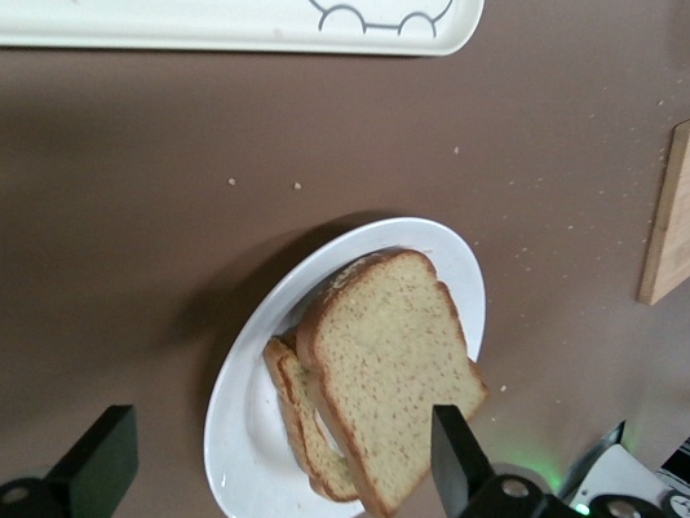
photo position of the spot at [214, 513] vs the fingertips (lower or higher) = lower
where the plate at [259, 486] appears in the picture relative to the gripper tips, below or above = below
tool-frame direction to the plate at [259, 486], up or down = down
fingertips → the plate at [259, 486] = 0.184 m
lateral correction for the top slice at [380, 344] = right
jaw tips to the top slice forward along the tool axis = 0.120 m
